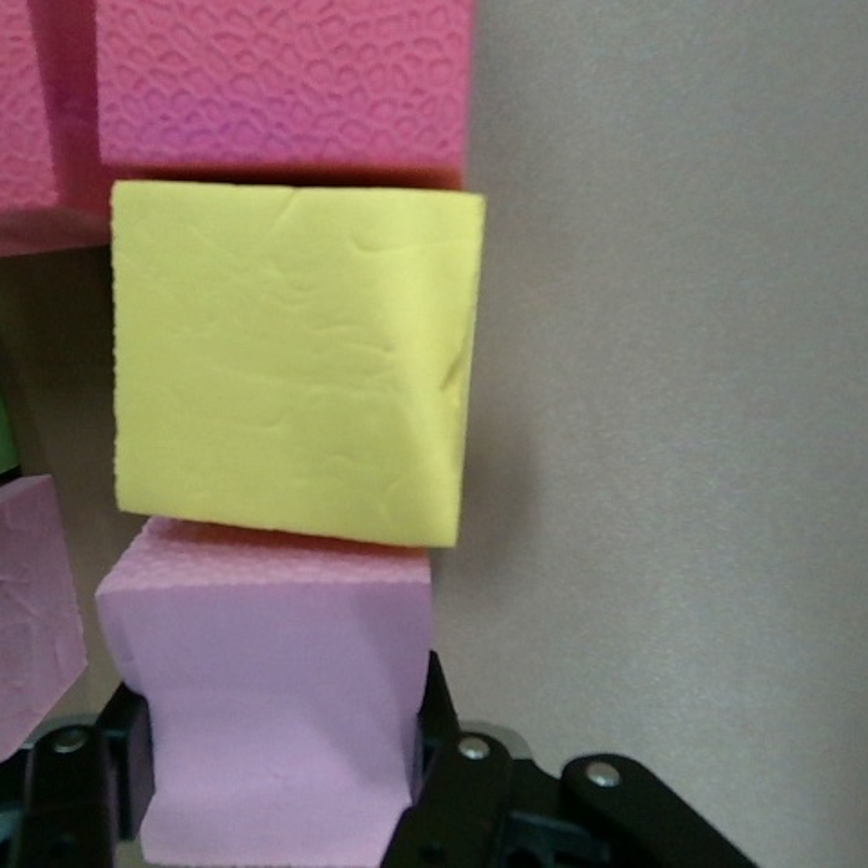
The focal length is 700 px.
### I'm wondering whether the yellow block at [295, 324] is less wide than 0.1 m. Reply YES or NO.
YES.

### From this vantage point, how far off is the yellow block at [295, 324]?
About 0.115 m.

